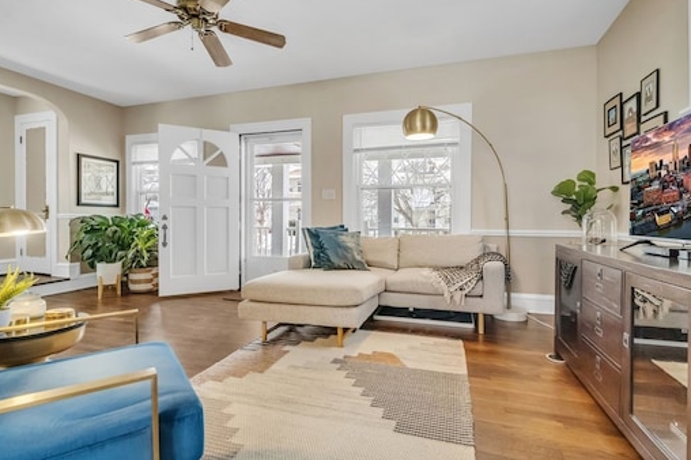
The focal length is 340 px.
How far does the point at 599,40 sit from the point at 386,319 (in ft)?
10.8

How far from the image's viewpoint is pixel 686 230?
4.95ft

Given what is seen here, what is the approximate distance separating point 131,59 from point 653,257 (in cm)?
455

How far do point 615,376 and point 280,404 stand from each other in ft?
5.11

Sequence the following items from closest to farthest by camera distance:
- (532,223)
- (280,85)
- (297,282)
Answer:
(297,282), (532,223), (280,85)

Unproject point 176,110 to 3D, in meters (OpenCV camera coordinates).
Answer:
(-2.39, -1.69, 4.86)

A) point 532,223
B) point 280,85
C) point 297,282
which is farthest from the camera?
point 280,85

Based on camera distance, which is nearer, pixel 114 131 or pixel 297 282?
pixel 297 282

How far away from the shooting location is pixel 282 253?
463 centimetres

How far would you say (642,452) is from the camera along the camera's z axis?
1285mm

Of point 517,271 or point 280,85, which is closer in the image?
point 517,271

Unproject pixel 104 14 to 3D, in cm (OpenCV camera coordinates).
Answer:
(-196, -175, 278)

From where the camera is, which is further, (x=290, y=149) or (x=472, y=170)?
(x=290, y=149)

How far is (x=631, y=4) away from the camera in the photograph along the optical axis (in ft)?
8.58

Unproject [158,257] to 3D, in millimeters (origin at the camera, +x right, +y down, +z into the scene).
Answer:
(-2382, 353, 4392)

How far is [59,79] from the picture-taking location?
13.6 ft

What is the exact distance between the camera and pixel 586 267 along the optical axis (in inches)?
72.5

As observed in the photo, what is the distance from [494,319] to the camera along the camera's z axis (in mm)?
3286

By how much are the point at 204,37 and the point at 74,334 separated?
2186 millimetres

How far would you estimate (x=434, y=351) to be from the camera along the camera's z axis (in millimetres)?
2486

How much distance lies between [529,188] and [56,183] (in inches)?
228

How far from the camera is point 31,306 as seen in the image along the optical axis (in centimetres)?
156

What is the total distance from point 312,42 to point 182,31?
45.1 inches
